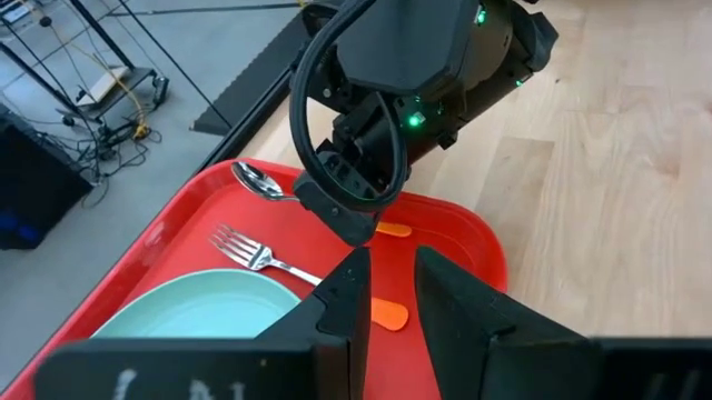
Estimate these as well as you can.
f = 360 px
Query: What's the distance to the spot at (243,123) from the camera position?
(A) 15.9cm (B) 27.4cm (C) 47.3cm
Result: (C)
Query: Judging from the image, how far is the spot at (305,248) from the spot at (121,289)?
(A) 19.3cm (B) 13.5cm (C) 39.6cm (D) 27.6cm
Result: (A)
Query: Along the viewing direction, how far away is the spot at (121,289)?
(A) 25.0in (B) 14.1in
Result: (B)
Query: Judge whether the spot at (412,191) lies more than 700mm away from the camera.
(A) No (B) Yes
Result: (A)
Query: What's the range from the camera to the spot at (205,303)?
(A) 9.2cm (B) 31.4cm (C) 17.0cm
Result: (B)
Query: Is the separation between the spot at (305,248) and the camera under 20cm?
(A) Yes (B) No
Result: (B)
